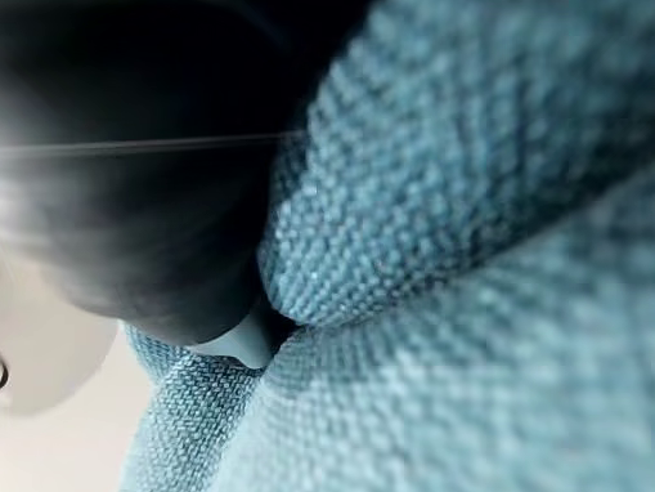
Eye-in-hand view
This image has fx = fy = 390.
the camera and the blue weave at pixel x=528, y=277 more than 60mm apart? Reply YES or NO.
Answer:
NO
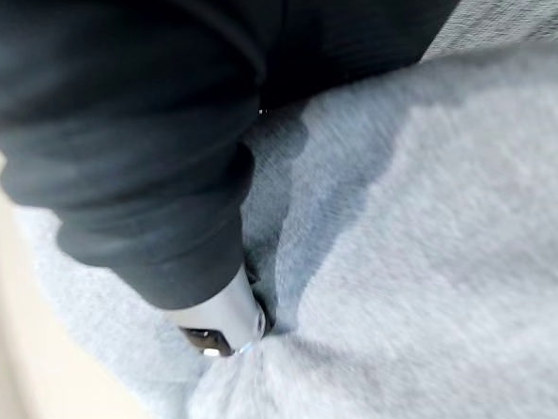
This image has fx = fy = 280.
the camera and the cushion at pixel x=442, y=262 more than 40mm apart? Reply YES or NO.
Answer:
YES
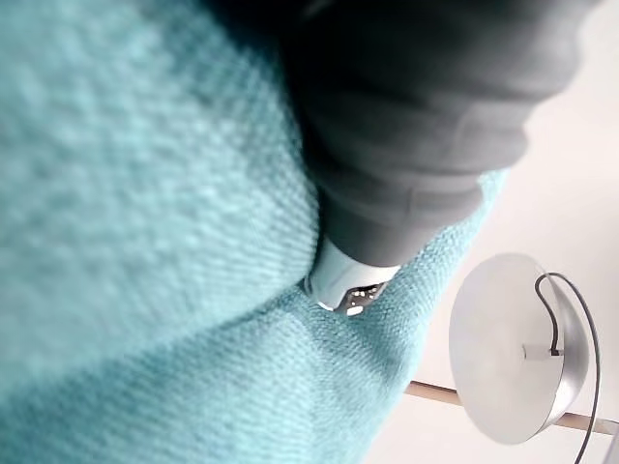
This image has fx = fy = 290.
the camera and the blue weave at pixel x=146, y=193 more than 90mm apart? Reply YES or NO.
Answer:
NO
